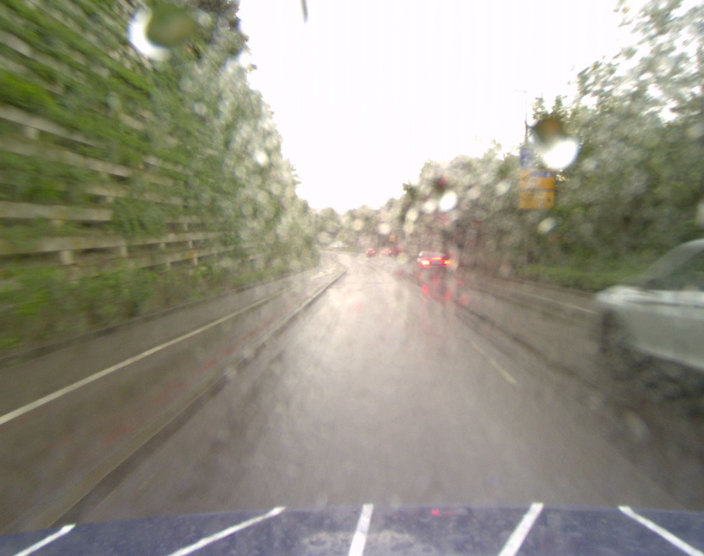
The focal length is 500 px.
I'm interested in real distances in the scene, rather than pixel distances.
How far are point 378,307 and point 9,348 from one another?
28.2 feet

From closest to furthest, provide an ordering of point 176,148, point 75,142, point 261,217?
point 75,142 → point 176,148 → point 261,217

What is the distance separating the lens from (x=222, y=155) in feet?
84.8

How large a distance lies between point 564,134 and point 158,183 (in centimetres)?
1769

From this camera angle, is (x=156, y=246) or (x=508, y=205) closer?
(x=156, y=246)

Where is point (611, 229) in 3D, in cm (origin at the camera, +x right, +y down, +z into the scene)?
(833, -157, 1562)

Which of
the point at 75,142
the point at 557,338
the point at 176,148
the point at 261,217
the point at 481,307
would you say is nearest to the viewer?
the point at 557,338

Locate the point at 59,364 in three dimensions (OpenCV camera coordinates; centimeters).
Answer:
(-396, 116, 702)

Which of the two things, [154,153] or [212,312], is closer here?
[212,312]

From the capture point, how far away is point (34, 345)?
24.1 feet

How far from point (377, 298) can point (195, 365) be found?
391 inches

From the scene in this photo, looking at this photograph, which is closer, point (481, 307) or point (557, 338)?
point (557, 338)

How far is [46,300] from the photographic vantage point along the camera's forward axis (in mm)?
7313

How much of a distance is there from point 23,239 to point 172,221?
276 inches

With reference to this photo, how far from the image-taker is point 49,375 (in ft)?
21.3

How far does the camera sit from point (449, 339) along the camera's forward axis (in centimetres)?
879

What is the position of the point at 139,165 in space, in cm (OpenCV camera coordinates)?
(-584, -313, 1391)

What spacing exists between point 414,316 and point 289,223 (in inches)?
1191

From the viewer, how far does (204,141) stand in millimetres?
22953

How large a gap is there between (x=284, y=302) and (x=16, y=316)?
8.45 m

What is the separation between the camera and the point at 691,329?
4.11m

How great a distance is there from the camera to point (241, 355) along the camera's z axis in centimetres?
757

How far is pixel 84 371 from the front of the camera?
6706 millimetres
